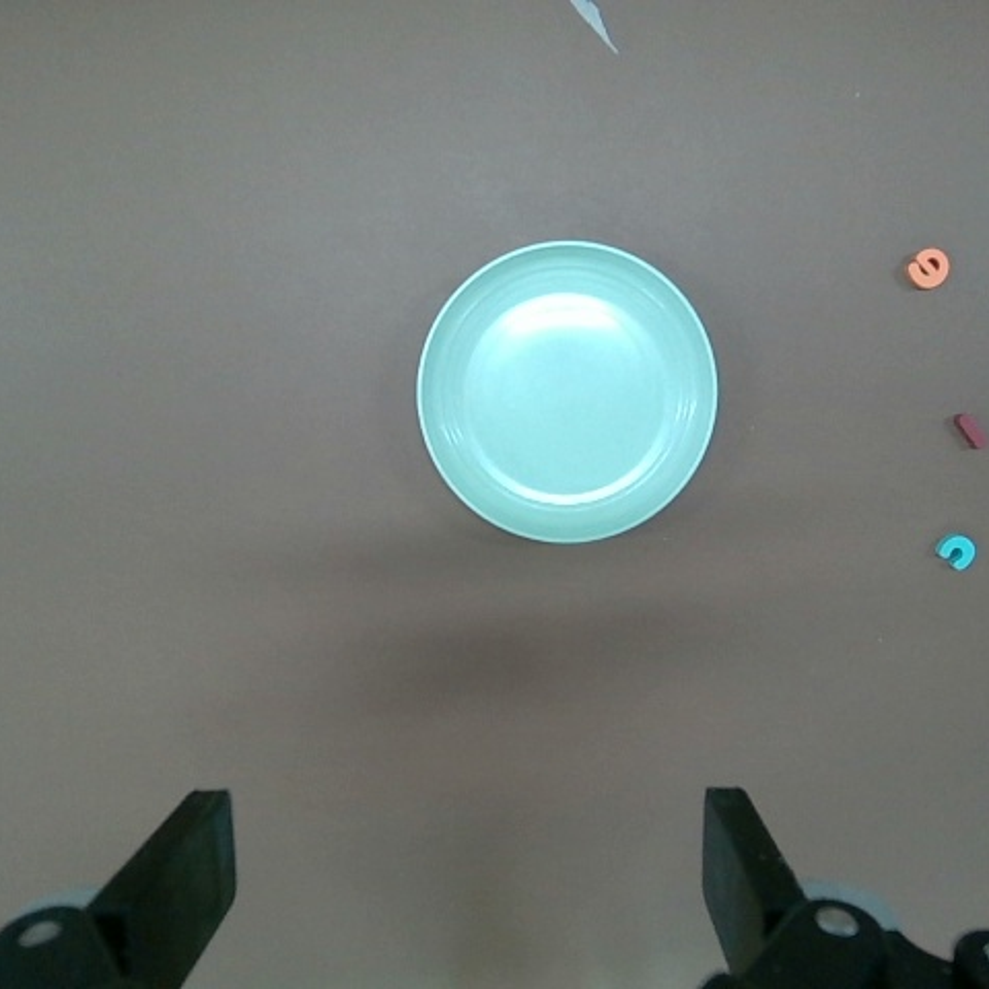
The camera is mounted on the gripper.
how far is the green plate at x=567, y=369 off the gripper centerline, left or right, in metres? Right by 0.041 m.
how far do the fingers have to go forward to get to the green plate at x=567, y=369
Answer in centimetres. 38.7 cm.
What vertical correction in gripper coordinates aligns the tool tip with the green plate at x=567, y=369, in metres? Up by 0.119 m.
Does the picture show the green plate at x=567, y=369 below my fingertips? No.
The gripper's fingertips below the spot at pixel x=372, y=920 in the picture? No.
